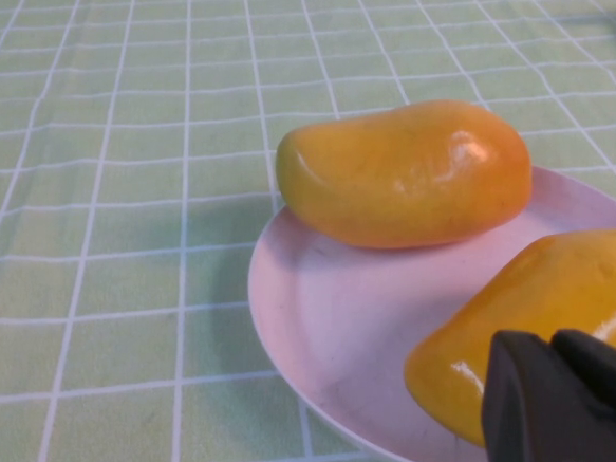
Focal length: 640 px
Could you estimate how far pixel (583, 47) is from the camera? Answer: 471 millimetres
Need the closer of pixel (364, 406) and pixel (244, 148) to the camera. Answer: Pixel (364, 406)
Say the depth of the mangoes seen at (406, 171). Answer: 267 millimetres
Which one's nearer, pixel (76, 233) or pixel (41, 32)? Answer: Pixel (76, 233)
